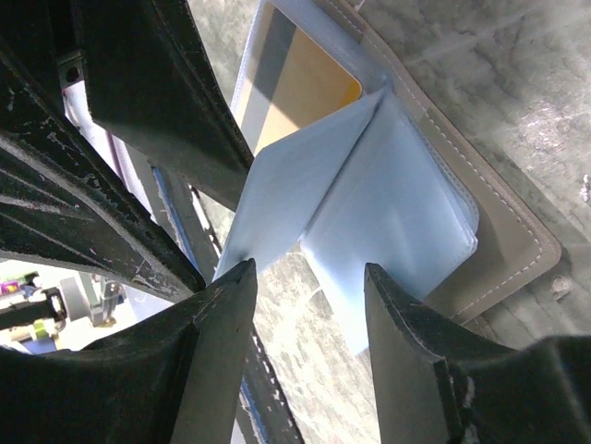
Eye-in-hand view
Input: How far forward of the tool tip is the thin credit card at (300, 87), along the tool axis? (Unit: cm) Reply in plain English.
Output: Around 5.8 cm to go.
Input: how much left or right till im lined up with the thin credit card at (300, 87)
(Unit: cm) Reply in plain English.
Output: That's 0.3 cm left.
